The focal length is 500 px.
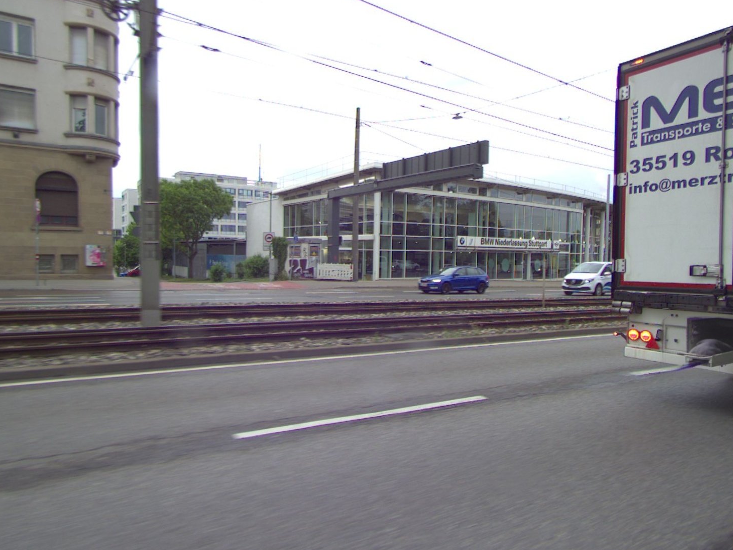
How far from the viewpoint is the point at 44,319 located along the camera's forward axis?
397 inches

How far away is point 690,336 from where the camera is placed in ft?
17.3

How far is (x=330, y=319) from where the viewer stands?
11197 millimetres

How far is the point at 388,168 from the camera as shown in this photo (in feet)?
92.9

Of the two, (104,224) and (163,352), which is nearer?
(163,352)

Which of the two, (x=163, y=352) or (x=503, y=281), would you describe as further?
(x=503, y=281)

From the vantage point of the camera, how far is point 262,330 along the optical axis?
30.1ft

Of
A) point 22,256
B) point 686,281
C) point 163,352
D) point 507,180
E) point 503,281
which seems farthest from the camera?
point 507,180

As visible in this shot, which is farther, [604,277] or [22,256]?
[22,256]

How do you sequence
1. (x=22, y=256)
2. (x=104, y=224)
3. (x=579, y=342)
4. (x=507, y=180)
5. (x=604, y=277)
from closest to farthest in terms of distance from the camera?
(x=604, y=277) < (x=579, y=342) < (x=22, y=256) < (x=104, y=224) < (x=507, y=180)

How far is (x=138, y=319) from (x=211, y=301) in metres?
3.61

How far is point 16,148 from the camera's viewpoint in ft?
72.8

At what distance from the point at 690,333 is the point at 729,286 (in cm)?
61

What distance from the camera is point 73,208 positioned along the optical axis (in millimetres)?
23881

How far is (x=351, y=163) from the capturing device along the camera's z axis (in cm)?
3629

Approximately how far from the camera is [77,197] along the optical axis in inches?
936

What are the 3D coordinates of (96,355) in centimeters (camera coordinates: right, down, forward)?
(-382, 110, 677)

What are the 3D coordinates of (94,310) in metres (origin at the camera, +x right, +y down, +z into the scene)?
(-6.22, 0.77, 10.95)

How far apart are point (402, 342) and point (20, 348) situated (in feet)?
20.5

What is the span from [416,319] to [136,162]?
7.37 metres

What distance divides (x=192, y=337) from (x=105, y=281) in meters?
17.0

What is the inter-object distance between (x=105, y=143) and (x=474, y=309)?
20346mm

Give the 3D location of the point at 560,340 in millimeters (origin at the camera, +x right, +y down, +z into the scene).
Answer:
(3958, 1292, 10540)
